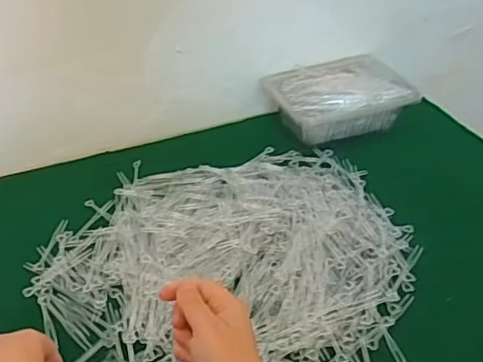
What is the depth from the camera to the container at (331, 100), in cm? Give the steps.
Edge pixels: (282, 118), (415, 87)
Real size across the line of sight ~ 18.8 cm
Size in pixels = sqrt((415 - 282)**2 + (118 - 87)**2) = 137 px
Focal length ~ 570 px
Distance = focal length * real size / size in pixels = 570 * 18.8 / 137 = 78.2 cm
